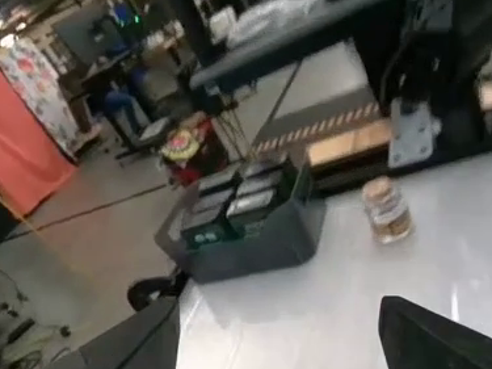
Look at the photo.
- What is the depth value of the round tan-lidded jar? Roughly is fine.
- Approximately 42 centimetres.
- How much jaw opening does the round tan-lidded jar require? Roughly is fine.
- 4 centimetres, roughly.
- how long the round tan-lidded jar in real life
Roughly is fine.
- It's 7 centimetres long.
